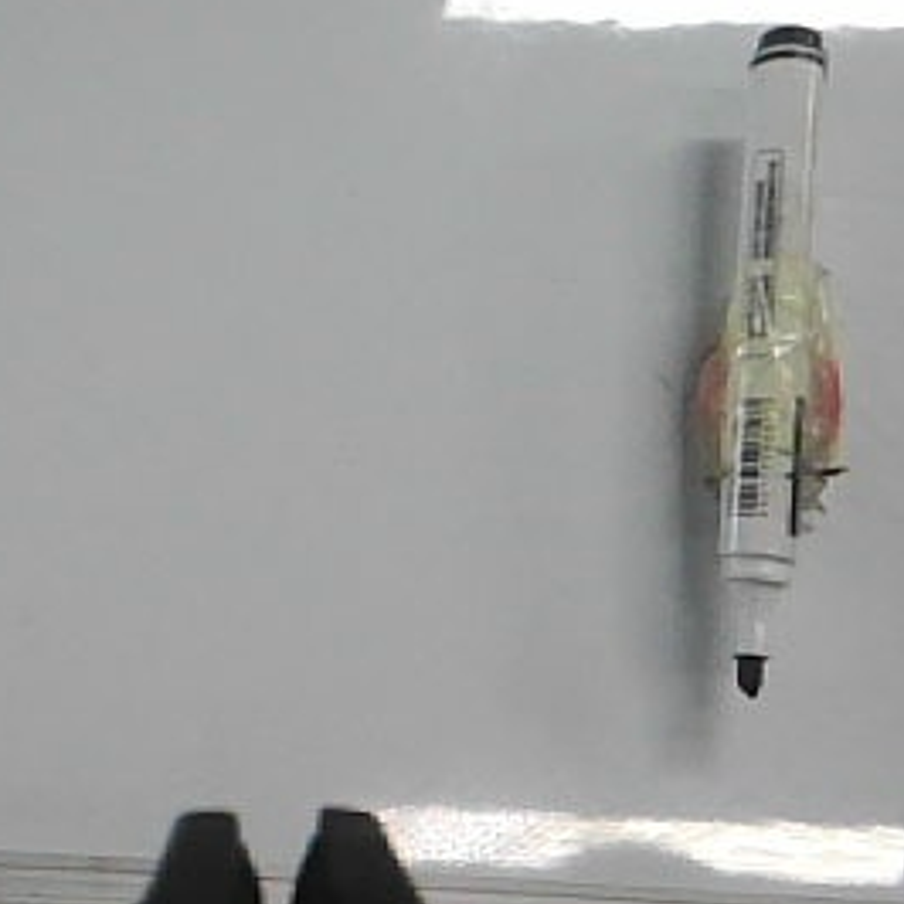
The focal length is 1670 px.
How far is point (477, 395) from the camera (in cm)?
34.7
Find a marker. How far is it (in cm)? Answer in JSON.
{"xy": [773, 355], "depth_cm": 32.7}
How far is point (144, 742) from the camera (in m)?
0.326
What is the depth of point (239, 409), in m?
0.345
